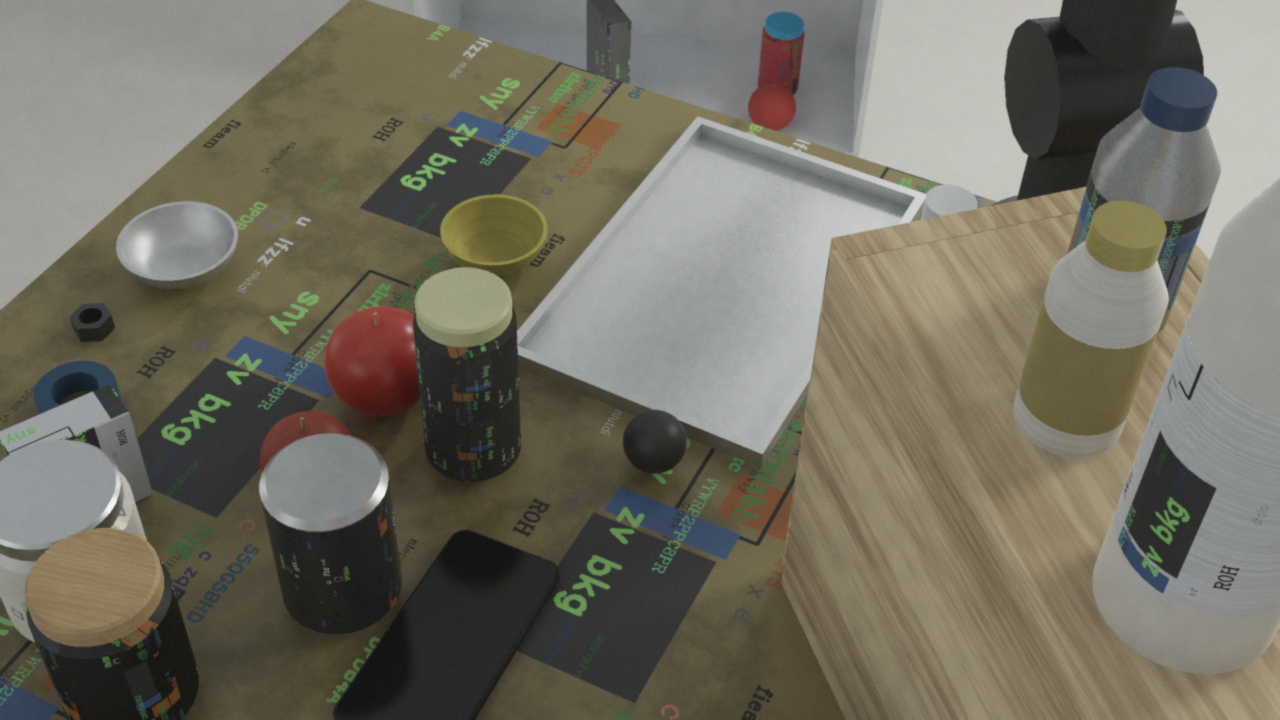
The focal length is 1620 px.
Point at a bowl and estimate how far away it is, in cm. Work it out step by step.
Pixel: (494, 233)
Opposite edges: (443, 219), (542, 246)
Span in the image = √((542 - 443)² + (246 - 219)²) = 103 px
Actual span ≈ 7.7 cm
Depth = focal length · actual span / span in the image = 1620 · 7.7 / 103 = 121.1 cm
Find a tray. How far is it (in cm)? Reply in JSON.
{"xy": [709, 287], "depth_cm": 121.4}
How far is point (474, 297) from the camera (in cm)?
99.7
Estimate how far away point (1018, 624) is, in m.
0.704
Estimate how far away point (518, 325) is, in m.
1.185
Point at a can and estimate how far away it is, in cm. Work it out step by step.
Pixel: (332, 532)
Opposite edges: (313, 435), (356, 631)
Span in the image = √((356 - 313)² + (631 - 435)²) = 201 px
Actual span ≈ 12.5 cm
Depth = focal length · actual span / span in the image = 1620 · 12.5 / 201 = 100.7 cm
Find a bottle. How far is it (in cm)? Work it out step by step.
Pixel: (1094, 334)
Opposite edges: (1040, 309), (1152, 347)
Span in the image = √((1152 - 1040)² + (347 - 309)²) = 118 px
Actual span ≈ 4.9 cm
Depth = focal length · actual span / span in the image = 1620 · 4.9 / 118 = 67.3 cm
